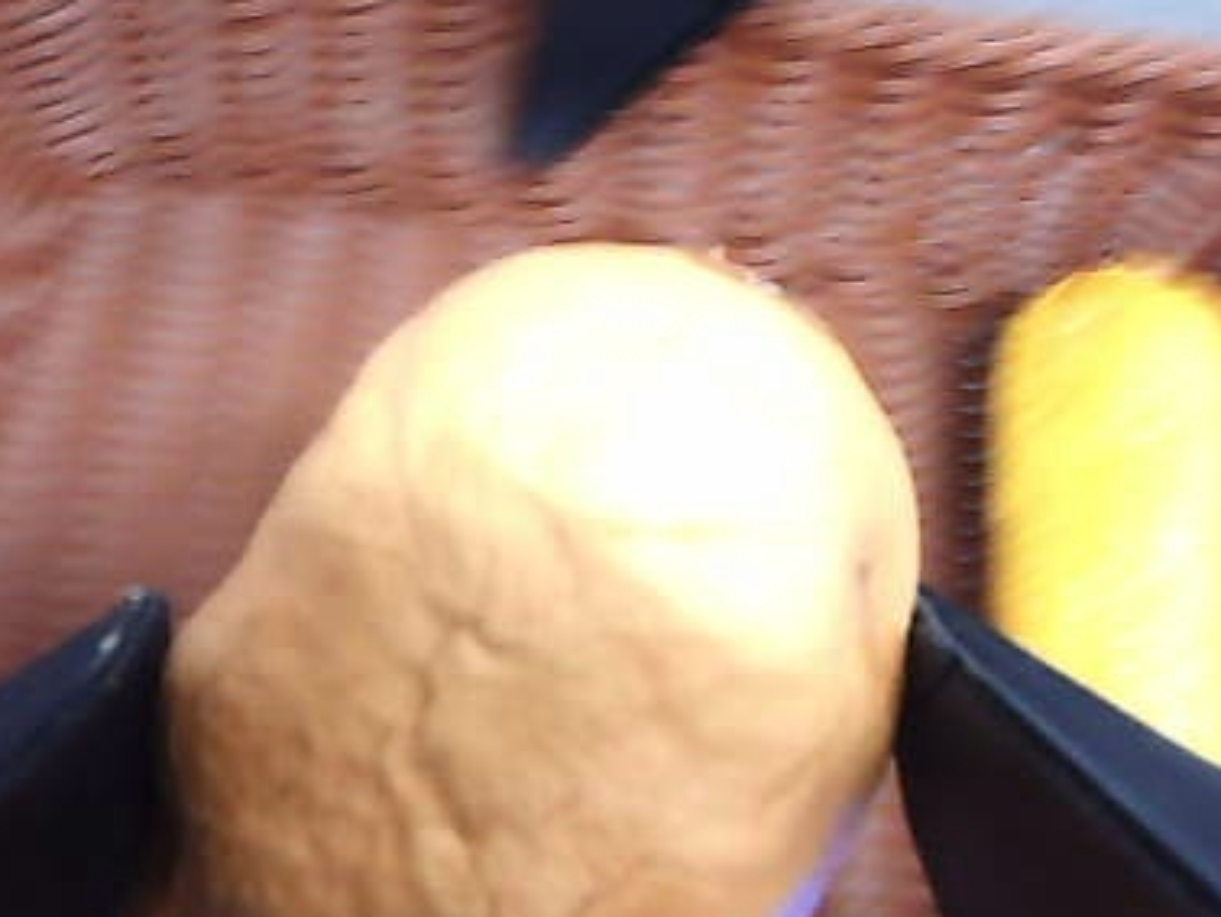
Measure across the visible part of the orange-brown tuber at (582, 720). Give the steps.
Physical size ≈ 6.0 cm
Opposite edges: (175, 632), (875, 784)
Size in pixels = sqrt((875 - 175)^2 + (784 - 632)^2) = 716 px
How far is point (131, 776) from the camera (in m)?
0.122
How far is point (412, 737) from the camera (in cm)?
11.2
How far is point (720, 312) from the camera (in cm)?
12.3
